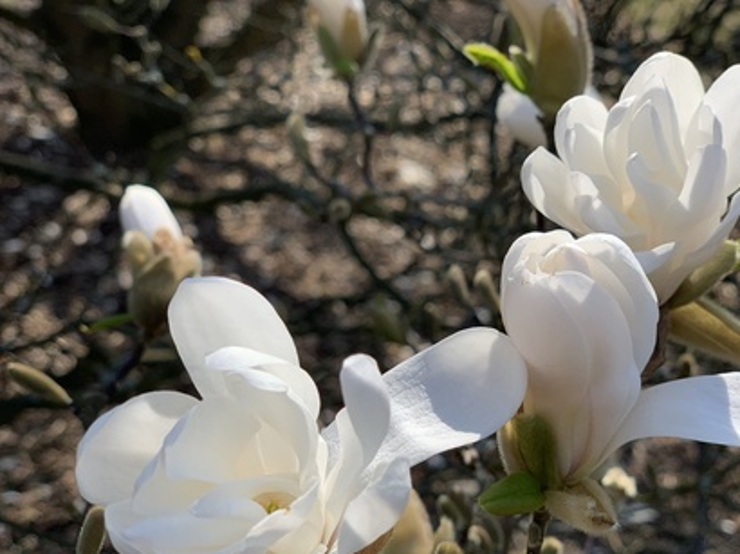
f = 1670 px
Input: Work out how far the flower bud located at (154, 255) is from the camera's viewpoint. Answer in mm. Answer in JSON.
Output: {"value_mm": 517}
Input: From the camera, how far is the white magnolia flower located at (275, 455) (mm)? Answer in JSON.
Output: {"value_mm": 361}
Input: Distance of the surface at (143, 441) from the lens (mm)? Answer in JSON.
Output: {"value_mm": 363}
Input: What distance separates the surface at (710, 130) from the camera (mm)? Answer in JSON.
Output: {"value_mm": 404}
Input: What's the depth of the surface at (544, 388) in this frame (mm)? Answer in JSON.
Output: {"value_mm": 380}
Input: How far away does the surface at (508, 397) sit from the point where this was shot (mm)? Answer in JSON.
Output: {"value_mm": 366}
